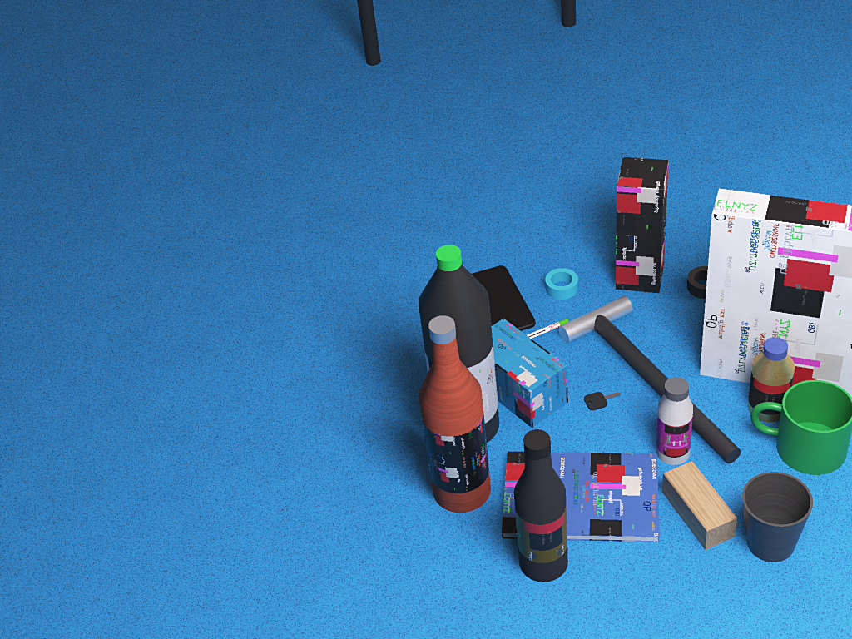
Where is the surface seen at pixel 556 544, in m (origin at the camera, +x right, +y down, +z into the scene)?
(0.153, 0.265, 1.527)

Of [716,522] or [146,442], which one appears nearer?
[716,522]

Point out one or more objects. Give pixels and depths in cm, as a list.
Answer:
- mug [814, 413]: 169.5 cm
- bottle [675, 423]: 162.7 cm

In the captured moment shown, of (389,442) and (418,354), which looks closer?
(389,442)

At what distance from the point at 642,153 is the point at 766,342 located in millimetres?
588

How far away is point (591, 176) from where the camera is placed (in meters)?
2.127

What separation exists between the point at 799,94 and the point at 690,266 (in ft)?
1.597

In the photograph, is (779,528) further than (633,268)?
No

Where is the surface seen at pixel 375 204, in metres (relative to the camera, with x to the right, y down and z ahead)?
(-0.083, -0.189, 2.129)

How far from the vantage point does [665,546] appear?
1.595 m

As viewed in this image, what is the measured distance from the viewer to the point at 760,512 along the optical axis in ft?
5.197

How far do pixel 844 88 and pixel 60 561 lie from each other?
1.498m

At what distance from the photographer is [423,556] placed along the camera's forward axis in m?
1.618

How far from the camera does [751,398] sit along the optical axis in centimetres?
171.3

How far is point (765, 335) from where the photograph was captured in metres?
1.701

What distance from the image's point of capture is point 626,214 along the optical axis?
5.987 feet

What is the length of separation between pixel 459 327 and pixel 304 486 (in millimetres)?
323

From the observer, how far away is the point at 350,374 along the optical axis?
6.089 ft
